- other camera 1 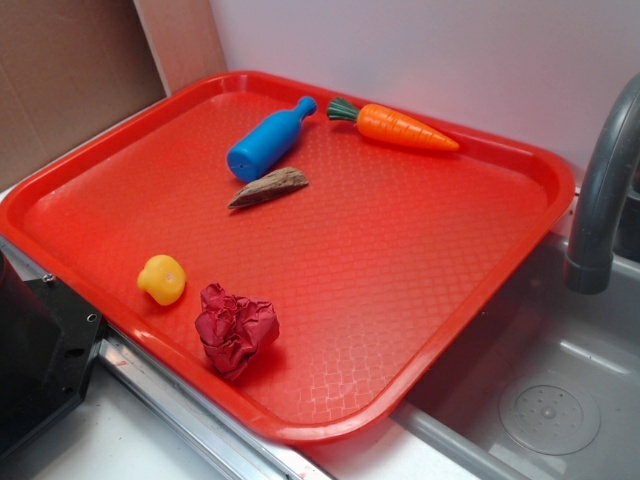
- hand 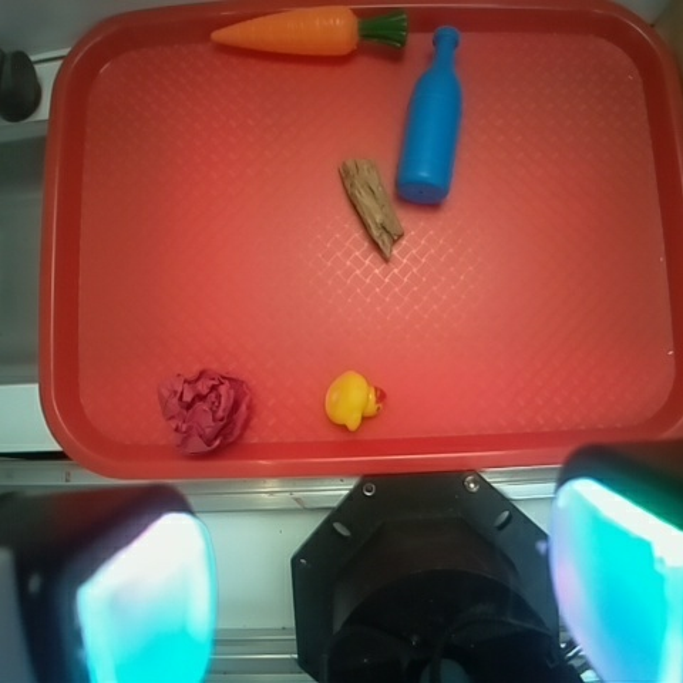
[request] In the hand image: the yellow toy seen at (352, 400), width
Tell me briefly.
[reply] The yellow toy seen at (352, 400) is approximately 1.1 inches in width.
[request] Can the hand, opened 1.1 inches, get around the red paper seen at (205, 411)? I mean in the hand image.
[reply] No
